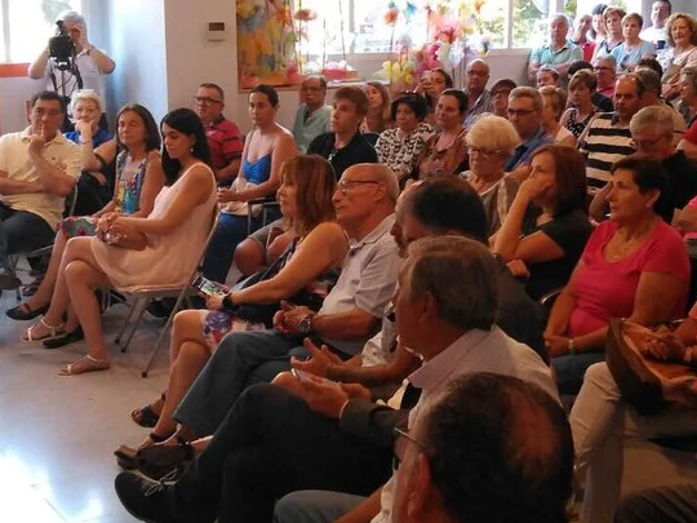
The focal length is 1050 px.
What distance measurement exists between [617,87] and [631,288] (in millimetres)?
2148

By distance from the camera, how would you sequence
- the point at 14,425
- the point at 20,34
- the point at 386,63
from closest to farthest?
the point at 14,425
the point at 20,34
the point at 386,63

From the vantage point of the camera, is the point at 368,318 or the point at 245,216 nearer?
the point at 368,318

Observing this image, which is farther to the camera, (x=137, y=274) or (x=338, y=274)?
(x=137, y=274)

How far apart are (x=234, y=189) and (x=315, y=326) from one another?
2.67 m

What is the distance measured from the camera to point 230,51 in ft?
24.3

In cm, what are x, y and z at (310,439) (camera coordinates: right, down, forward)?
(-8, 39, 234)

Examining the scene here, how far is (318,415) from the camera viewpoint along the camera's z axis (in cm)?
234

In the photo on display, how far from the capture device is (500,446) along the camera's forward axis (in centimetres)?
127

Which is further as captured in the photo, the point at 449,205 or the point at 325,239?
the point at 325,239

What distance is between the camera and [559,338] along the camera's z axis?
3.26m

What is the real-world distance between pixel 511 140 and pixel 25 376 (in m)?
2.34

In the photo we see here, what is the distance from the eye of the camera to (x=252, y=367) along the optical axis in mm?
3123

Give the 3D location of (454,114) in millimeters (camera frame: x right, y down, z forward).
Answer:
(560, -775, 5518)

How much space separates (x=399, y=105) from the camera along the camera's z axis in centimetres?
574

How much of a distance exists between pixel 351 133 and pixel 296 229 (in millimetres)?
2168

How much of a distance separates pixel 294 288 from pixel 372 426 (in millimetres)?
1194

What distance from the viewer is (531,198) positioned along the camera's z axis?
3677 millimetres

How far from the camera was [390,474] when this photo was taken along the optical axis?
2346mm

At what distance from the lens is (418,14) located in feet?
31.6

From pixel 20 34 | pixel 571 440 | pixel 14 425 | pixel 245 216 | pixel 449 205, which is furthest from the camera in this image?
pixel 20 34

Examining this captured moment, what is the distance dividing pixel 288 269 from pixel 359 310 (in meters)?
0.38

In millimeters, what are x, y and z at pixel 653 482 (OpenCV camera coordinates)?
(925, 668, 3223)
